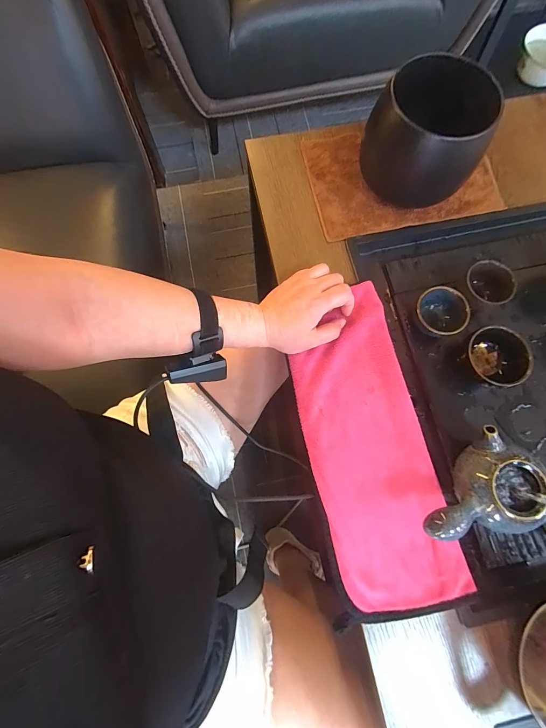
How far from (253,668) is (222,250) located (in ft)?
3.285

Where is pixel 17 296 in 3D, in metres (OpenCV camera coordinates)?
(-0.170, -0.045, 0.207)

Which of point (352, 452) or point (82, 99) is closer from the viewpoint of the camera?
point (352, 452)

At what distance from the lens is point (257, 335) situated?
1.215 feet

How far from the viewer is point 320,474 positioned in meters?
0.365

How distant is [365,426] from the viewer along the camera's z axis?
0.375m

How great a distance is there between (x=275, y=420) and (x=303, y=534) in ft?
1.009

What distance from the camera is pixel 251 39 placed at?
83.5 centimetres

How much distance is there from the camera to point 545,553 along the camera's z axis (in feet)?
1.162

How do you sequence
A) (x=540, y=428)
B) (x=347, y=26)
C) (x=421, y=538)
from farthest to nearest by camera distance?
(x=347, y=26), (x=540, y=428), (x=421, y=538)

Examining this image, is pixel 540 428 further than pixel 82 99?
No

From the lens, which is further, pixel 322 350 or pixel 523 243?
pixel 523 243

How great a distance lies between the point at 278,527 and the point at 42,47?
3.604 ft

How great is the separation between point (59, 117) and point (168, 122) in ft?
2.025

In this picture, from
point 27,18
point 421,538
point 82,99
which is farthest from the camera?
point 82,99

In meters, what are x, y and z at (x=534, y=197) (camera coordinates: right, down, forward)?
(0.387, -0.246, 0.461)

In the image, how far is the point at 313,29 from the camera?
2.735 feet

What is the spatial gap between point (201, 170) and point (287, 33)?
45.9 centimetres

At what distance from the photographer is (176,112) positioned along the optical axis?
1.126 m

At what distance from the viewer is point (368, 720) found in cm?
37.3

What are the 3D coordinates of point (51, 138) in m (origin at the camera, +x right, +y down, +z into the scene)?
(-0.482, -0.490, 0.678)

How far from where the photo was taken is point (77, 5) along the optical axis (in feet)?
1.621

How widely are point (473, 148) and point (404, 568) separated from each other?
18.51 inches
